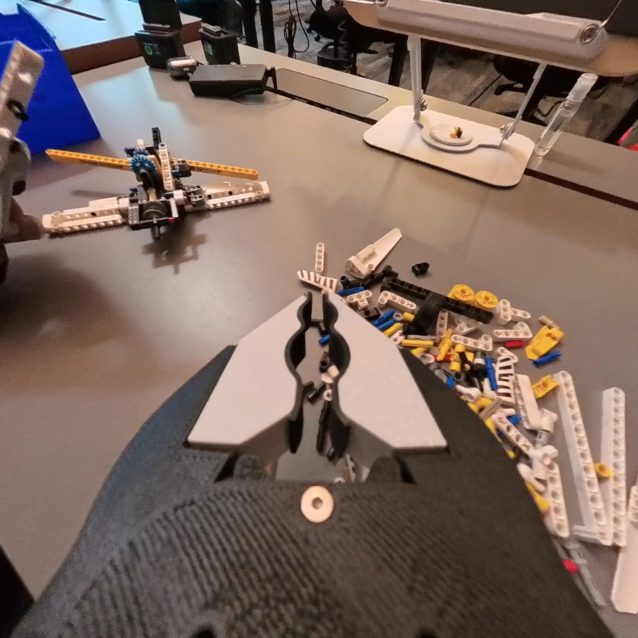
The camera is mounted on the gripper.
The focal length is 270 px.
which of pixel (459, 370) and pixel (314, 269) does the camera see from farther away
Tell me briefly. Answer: Farther: pixel (314, 269)
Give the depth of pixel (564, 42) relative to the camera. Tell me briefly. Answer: 0.225 m or so.
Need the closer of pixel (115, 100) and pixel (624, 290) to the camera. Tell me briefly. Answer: Pixel (624, 290) is nearer the lens.
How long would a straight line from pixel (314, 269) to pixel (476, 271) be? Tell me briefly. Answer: My estimate is 0.161 m.
